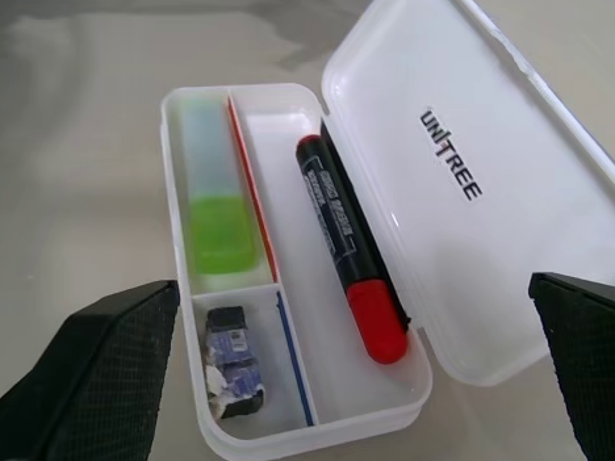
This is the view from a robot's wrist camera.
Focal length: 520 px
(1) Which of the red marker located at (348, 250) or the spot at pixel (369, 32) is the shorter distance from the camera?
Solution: red marker located at (348, 250)
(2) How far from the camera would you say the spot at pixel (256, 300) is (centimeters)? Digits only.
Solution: 21.9
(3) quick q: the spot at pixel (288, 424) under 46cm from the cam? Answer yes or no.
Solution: Yes
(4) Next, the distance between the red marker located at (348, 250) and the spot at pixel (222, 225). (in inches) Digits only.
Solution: 2.3
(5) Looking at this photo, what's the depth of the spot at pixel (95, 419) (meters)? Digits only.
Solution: 0.064
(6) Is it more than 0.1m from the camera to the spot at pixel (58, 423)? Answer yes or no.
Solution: No
